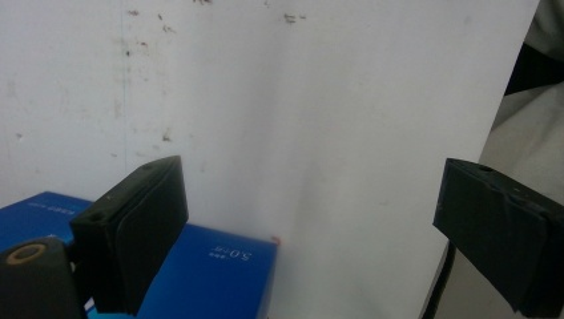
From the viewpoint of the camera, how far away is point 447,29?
0.660ft

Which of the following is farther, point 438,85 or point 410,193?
point 410,193

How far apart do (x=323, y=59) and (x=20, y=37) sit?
0.858 ft

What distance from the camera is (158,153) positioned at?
0.855 feet

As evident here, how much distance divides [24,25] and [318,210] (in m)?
0.298

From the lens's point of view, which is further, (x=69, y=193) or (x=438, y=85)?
(x=69, y=193)

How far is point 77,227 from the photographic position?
0.198 feet

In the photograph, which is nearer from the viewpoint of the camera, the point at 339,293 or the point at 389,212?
the point at 389,212

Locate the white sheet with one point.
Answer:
(319, 120)

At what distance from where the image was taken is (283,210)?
25.9 centimetres

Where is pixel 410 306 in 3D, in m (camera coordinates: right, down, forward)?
(0.121, 0.138, 0.270)

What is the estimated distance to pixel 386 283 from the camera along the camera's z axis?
26.6 cm

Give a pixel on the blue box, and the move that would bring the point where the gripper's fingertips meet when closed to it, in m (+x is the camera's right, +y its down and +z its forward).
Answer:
(205, 275), offset (-0.068, 0.081, 0.104)

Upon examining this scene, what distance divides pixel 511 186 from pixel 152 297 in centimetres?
21.0

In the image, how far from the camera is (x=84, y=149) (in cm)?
27.2

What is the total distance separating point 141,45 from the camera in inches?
9.25

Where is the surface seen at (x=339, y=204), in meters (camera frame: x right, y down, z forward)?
(0.050, 0.038, 0.250)

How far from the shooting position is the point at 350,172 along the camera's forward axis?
0.240 m

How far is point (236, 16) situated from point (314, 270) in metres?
0.230
